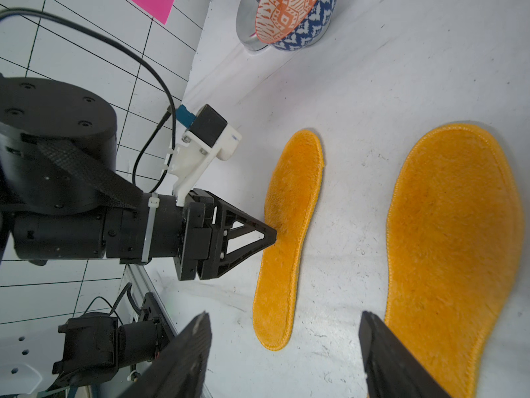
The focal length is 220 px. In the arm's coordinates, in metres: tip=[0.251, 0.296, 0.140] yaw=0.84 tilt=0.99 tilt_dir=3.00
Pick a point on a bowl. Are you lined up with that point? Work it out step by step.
Bowl: at (299, 25)
Going straight down, the gripper lands at: (384, 301)
Gap right in the image ≈ -0.037 m
Gap up in the image ≈ 0.260 m
Image right, in the arm's axes = (cos(yaw), sin(yaw)) = (cos(0.84), sin(0.84)) = (0.667, 0.745)
Image up, in the arm's axes = (-sin(yaw), cos(yaw)) = (-0.745, 0.667)
Move = gap right × image right + gap up × image up = -0.037 × (0.667, 0.745) + 0.260 × (-0.745, 0.667) = (-0.218, 0.146) m
Target = tip + move = (0.251, 0.296) + (-0.218, 0.146) = (0.033, 0.442) m
Length of the move = √((-0.218)² + 0.146²) = 0.262 m
Lined up (within 0.02 m)? 0.262 ≥ 0.02, so no
